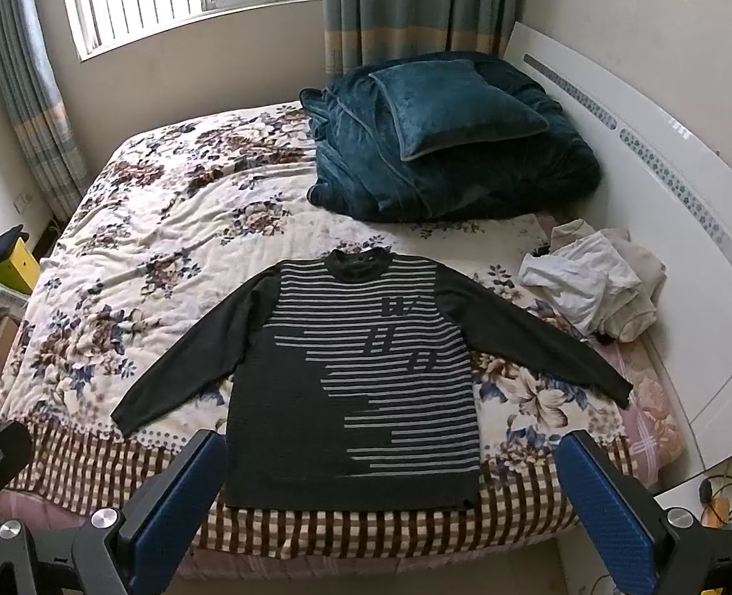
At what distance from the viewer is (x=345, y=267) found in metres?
1.002

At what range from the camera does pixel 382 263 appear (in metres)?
1.012

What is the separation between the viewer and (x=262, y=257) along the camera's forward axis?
103.9cm

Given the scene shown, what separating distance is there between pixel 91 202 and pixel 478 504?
5.710ft

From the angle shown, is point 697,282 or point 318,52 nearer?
point 697,282

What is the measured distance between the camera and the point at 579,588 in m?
0.768

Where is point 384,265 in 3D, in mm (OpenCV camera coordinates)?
(46, -81, 1010)

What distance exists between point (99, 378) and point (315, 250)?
664 millimetres

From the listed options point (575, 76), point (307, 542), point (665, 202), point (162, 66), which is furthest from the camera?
point (162, 66)

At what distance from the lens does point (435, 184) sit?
101.1 cm

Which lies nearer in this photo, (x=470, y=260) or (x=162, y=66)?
(x=470, y=260)

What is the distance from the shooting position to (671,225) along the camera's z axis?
805mm

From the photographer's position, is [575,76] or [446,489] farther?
[575,76]

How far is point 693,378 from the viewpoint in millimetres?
713

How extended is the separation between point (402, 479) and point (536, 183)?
0.908 m

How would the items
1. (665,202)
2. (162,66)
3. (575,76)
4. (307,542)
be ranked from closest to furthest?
(307,542) → (665,202) → (575,76) → (162,66)

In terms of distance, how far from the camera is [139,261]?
1.068m

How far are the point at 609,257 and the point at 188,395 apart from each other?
3.440 ft

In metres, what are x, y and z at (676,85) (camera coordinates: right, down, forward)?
(0.832, -0.607, 0.724)

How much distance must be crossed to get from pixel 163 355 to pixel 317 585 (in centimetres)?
76.7

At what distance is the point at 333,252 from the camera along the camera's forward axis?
1046 mm

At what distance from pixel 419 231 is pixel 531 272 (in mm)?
330

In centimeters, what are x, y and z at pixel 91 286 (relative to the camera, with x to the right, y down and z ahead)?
(-85.2, -4.6, 101.7)
